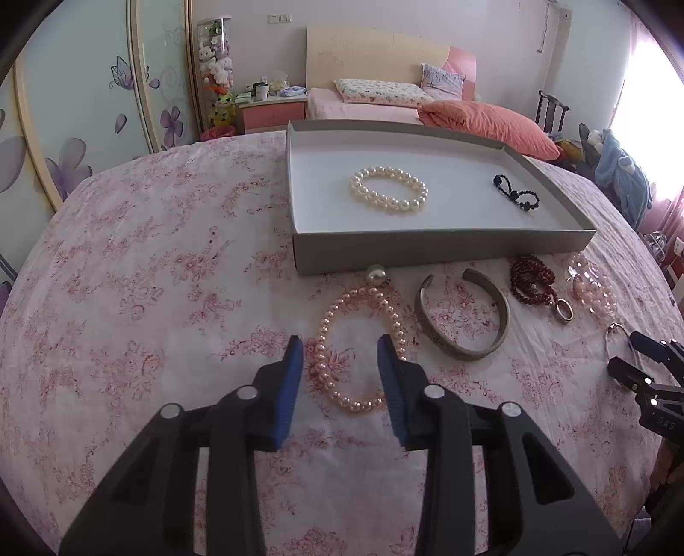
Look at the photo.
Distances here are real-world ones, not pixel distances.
Q1. Determine the distance from the spot at pixel x=173, y=141 to the spot at pixel x=389, y=213.
A1. About 67.3 in, straight-line.

Q2. Camera distance of the spot at pixel x=216, y=107?
A2. About 57.6 in.

Q3. I want to know how far the spot at pixel x=312, y=350 is from the camera.
A3. I'd say 5.3 in.

Q4. how far away is the spot at pixel x=254, y=359 from the camera in this shot
A4. Close to 5.1 in.

Q5. Range to the spot at pixel x=389, y=213?
A5. The camera is 8.3 in from the spot at pixel x=389, y=213.

